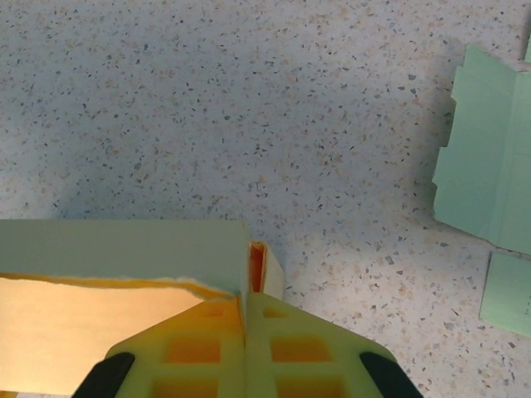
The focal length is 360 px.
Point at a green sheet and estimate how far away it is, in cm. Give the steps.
Position in the image: (508, 309)
Edge pixels: (506, 328), (520, 260)
Apparent size = √((520 − 506)² + (328 − 260)²) = 69 px
Real size ≈ 3.4 cm
Depth = focal length × real size / apparent size = 360 × 3.4 / 69 = 17.7 cm
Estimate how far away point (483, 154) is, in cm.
18.3
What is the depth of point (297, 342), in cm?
7.1
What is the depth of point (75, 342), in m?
0.10
